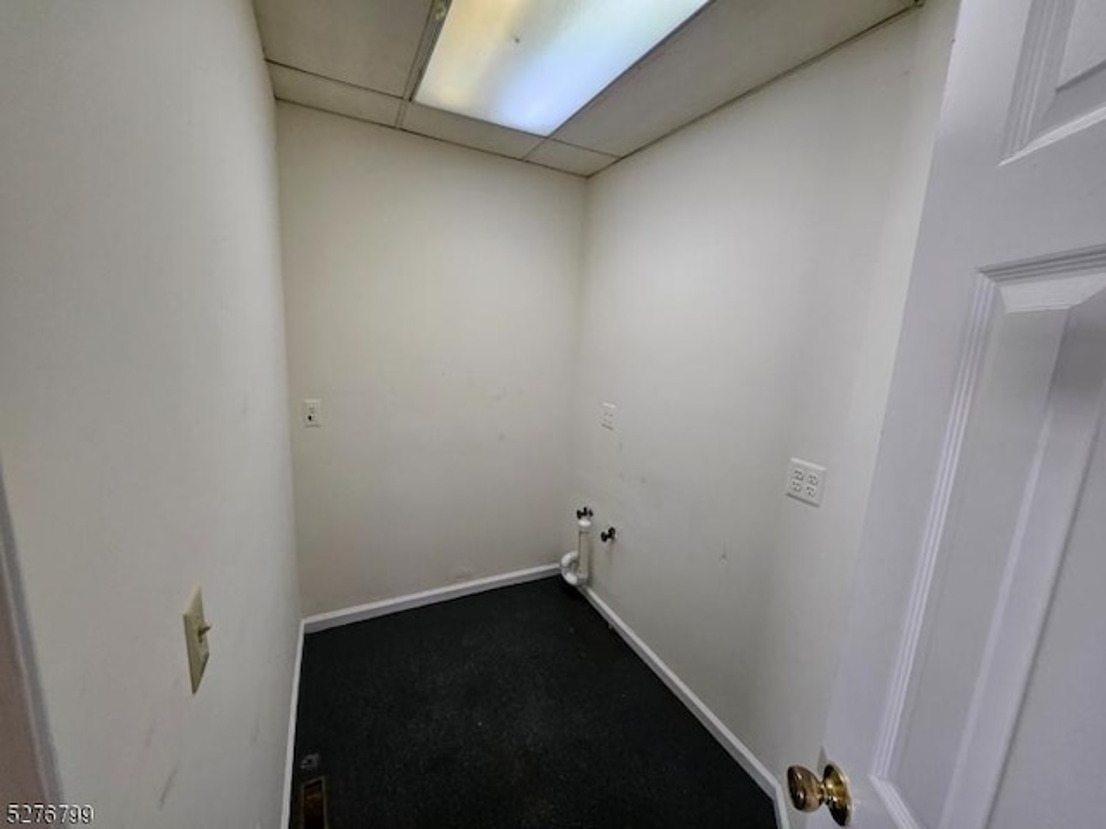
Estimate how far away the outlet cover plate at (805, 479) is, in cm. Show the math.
Edges: (786, 476), (824, 488)
Physical size ≈ 12.3 cm
Size in pixels = √((824 − 786)² + (488 − 476)²) = 40 px
Focal length ≈ 430 px
Distance = focal length × physical size ÷ size in pixels = 430 × 12.3 ÷ 40 = 132.2 cm
